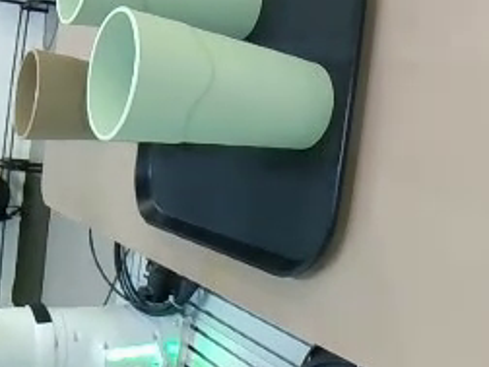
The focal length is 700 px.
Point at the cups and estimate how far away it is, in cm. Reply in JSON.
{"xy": [212, 86], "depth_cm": 43.4}
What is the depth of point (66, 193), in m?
1.02
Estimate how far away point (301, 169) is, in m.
0.52
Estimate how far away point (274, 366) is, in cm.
79.7
